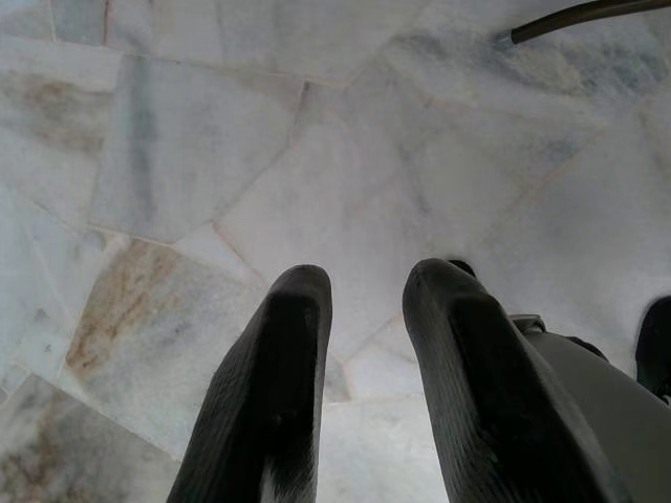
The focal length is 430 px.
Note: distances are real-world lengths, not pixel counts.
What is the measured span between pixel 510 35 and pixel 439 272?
2.225 feet

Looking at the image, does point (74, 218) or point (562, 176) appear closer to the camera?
point (562, 176)

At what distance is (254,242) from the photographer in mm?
703

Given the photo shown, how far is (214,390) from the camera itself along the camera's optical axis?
65mm

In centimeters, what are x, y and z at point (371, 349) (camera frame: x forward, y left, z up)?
(66.4, -4.9, -15.1)

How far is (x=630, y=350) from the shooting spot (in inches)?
23.54

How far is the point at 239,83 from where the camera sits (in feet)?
2.33

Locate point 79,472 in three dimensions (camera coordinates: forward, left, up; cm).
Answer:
(77.0, 47.1, -39.8)

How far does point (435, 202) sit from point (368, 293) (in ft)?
0.57

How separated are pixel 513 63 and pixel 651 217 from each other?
29.5 centimetres

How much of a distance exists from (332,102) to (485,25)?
0.840 feet

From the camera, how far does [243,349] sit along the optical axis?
6.6 centimetres

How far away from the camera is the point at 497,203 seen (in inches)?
24.82

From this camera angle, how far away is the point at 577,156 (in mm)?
615

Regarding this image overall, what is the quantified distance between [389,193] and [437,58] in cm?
21.9

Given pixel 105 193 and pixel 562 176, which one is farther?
pixel 105 193

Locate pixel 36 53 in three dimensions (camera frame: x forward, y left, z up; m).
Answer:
(0.818, 0.584, 0.381)

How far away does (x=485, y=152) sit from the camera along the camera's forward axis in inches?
25.01

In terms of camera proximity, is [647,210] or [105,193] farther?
[105,193]

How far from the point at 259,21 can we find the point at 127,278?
1.624 feet

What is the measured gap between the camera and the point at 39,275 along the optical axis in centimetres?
79.4
